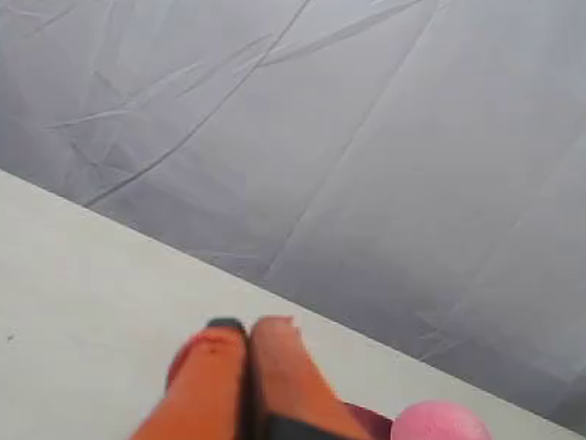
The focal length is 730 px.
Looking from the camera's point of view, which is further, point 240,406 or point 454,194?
point 454,194

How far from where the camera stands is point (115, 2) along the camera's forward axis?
74.0cm

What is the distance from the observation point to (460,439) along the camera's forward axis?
59.8 cm

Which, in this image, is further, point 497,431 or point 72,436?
point 497,431

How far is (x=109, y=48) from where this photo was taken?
762mm

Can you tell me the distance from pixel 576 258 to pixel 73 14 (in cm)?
69.0

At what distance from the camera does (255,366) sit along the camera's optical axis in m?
0.099

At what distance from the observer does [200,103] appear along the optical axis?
0.805m

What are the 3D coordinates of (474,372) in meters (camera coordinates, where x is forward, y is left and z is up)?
(1.043, -0.247, -0.206)

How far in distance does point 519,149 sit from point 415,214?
0.466 feet

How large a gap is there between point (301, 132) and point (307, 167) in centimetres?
4.6

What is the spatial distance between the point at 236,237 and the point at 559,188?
39.9 cm

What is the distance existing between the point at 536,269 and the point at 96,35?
0.621 m

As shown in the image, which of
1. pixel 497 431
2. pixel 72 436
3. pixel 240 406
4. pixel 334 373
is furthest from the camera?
pixel 497 431

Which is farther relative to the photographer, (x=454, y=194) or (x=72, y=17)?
(x=454, y=194)

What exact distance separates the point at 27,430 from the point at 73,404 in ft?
0.136

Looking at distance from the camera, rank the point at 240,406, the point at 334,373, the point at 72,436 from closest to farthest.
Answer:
1. the point at 240,406
2. the point at 72,436
3. the point at 334,373

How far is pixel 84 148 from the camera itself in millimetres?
809

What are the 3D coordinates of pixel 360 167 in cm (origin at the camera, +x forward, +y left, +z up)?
(86.7, -7.9, 6.2)

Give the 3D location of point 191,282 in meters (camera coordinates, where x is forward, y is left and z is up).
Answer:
(0.704, 0.098, -0.060)

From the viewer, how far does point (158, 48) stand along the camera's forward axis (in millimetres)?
769

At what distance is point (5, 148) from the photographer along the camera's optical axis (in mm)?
795

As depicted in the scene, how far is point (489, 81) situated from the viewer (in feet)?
2.752
